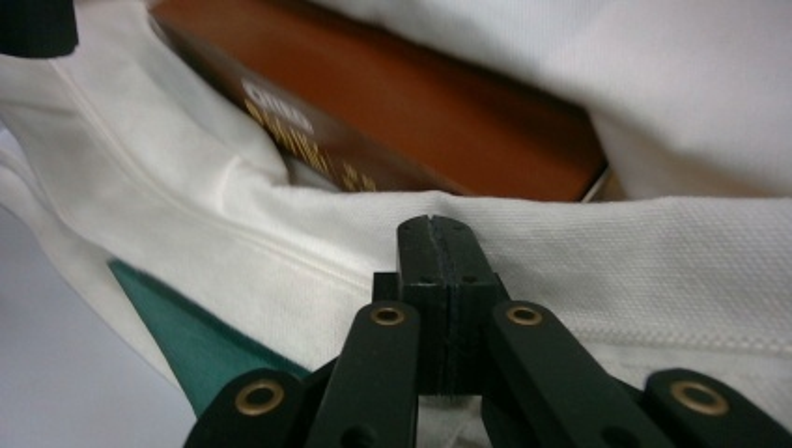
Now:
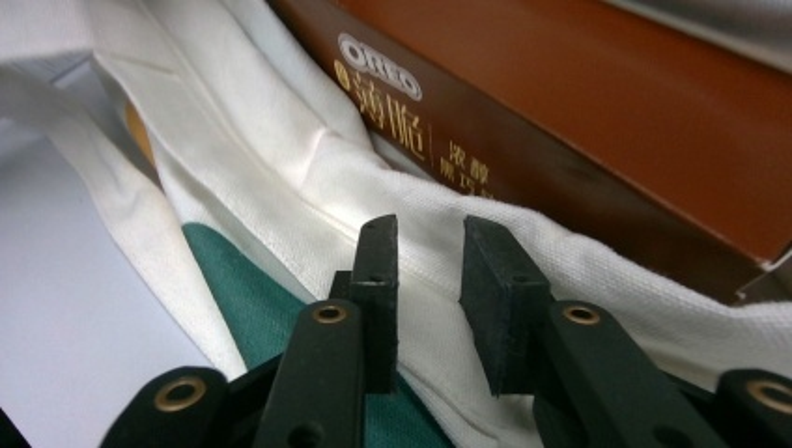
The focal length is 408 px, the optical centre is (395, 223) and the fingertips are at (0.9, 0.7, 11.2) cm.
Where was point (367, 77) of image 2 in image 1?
[271, 114]
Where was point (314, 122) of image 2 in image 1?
[226, 154]
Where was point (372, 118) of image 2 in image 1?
[285, 146]
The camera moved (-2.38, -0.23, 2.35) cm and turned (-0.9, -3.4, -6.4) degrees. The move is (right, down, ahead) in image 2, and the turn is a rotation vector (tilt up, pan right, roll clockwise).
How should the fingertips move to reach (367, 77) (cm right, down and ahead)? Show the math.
In image 1: (271, 114)
Lens distortion: small
Corrected for the turn = (271, 114) rotated by (0.9, 3.4, 6.4) degrees = (310, 97)
Disparity in x = 310 - 367 = -57 px
Pixels from centre = 310 - 395 = -85 px
Depth = (focal length · move right - pixels from centre · move ahead) / disparity = (408 · (-2.38) - (-85) · 2.35) / (-57) = (-971.04 - (-199.75)) / (-57) = -771.29 / (-57) = 13.5 cm
Right of the camera = (x - centre x) · depth / focal length = (367 - 395) · 13.5 / 408 = -0.9 cm
Down from the camera = (y - centre y) · depth / focal length = (77 - 223) · 13.5 / 408 = -4.8 cm
Offset = (right, down, depth) - fingertips = (-0.9, -4.8, 13.5) - (0.9, 0.7, 11.2) = (-1.8, -5.5, 2.3) cm
Between the fingers? no
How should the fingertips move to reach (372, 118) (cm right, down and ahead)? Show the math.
In image 1: (285, 146)
Lens distortion: small
Corrected for the turn = (285, 146) rotated by (0.9, 3.4, 6.4) degrees = (320, 130)
Disparity in x = 320 - 372 = -52 px
Pixels from centre = 320 - 395 = -75 px
Depth = (focal length · move right - pixels from centre · move ahead) / disparity = (408 · (-2.38) - (-75) · 2.35) / (-52) = (-971.04 - (-176.25)) / (-52) = -794.79 / (-52) = 15.3 cm
Right of the camera = (x - centre x) · depth / focal length = (372 - 395) · 15.3 / 408 = -0.9 cm
Down from the camera = (y - centre y) · depth / focal length = (118 - 223) · 15.3 / 408 = -3.9 cm
Offset = (right, down, depth) - fingertips = (-0.9, -3.9, 15.3) - (0.9, 0.7, 11.2) = (-1.8, -4.6, 4.1) cm
Between the fingers? no
